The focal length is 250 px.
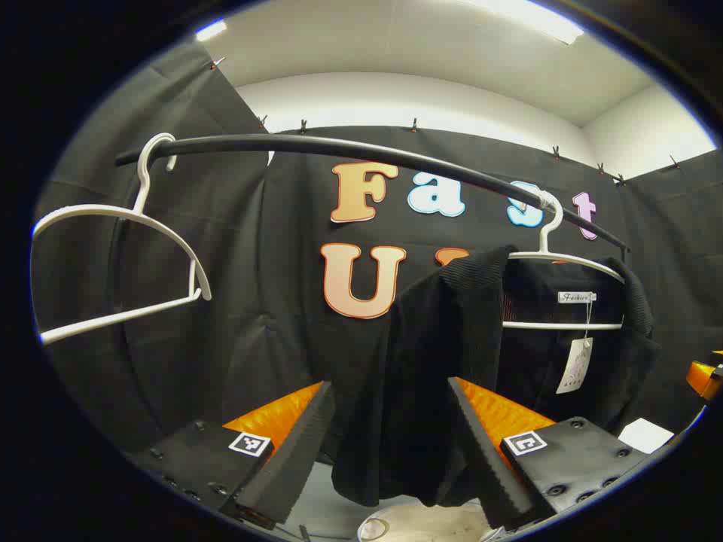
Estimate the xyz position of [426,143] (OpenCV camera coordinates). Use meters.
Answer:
(0.296, -0.714, 0.997)

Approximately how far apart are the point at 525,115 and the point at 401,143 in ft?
3.50

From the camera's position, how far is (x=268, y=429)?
0.253 feet

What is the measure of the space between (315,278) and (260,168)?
671 millimetres

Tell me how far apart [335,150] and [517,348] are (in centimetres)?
30.8

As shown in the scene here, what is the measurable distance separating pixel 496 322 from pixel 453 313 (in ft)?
0.16

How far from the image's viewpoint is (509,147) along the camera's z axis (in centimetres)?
92.7

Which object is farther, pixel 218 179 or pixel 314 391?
pixel 218 179

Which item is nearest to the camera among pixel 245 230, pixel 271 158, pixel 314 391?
pixel 314 391

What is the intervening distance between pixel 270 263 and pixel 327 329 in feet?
1.35

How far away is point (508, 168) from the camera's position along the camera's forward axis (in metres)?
0.91

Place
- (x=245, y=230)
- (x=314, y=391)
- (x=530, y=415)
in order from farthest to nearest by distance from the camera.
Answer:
(x=245, y=230), (x=314, y=391), (x=530, y=415)

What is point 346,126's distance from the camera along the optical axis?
108.2 cm

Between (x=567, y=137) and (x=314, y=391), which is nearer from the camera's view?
(x=314, y=391)

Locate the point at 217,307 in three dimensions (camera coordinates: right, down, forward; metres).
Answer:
(-0.524, 0.143, 0.751)

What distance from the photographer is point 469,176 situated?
223mm

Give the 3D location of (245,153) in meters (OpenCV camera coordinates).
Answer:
(-0.531, -0.585, 0.868)

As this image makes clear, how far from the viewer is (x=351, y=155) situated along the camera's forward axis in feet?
0.63

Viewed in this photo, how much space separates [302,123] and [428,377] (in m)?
1.44

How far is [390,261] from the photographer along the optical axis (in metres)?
0.93

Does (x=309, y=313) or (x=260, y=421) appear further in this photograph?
(x=309, y=313)

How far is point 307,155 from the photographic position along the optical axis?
3.472ft

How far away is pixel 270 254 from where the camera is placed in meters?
1.02
